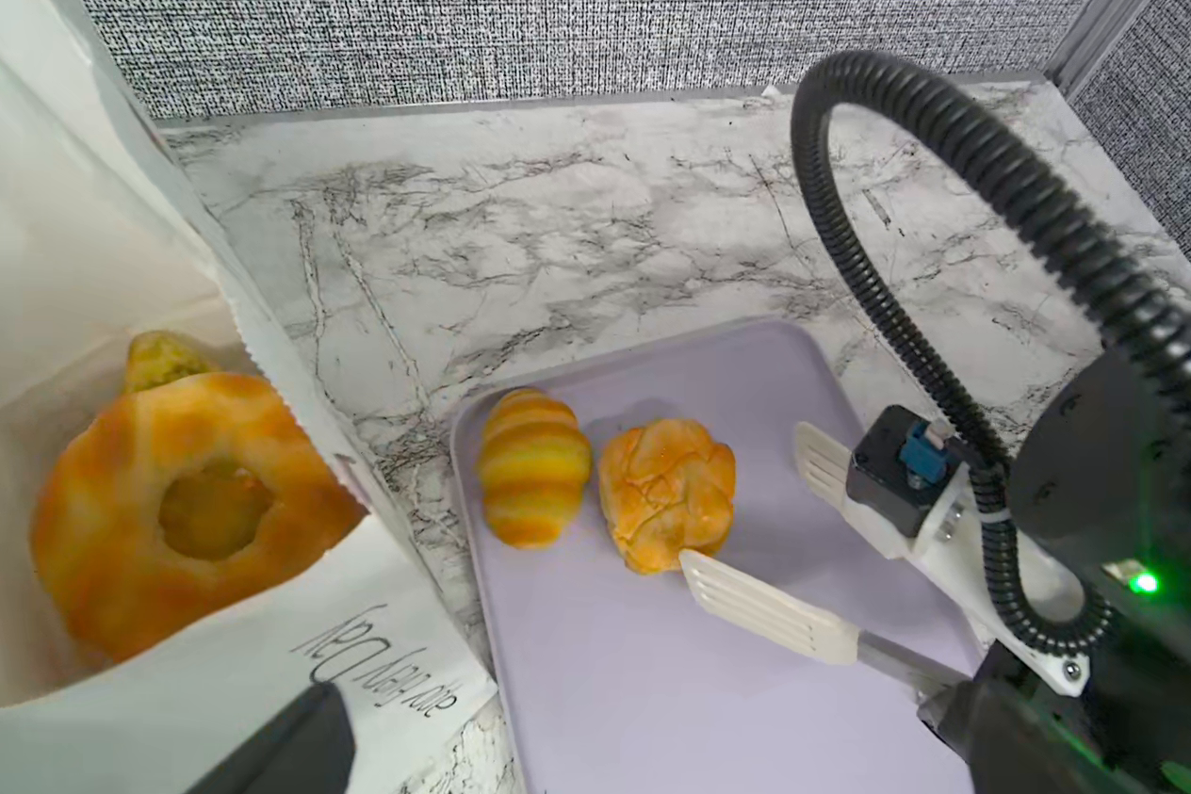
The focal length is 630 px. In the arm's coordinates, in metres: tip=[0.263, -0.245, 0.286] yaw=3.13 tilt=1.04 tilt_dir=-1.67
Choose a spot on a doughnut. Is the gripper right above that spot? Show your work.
Doughnut: at (195, 502)
Where the gripper would land: (566, 767)
Error right in the image ≈ -0.156 m
Error up in the image ≈ 0.081 m
Image right, in the arm's axes = (cos(yaw), sin(yaw)) = (cos(3.13), sin(3.13)) = (-1.000, 0.012)
Image up, in the arm's axes = (-sin(yaw), cos(yaw)) = (-0.012, -1.000)
Move = error right × image right + error up × image up = -0.156 × (-1.000, 0.012) + 0.081 × (-0.012, -1.000) = (0.155, -0.083) m
Goal = tip + move = (0.263, -0.245) + (0.155, -0.083) = (0.418, -0.328) m
Length of the move = √(0.155² + (-0.083)²) = 0.176 m
Lined up (within 0.02 m)? 0.176 ≥ 0.02, so no
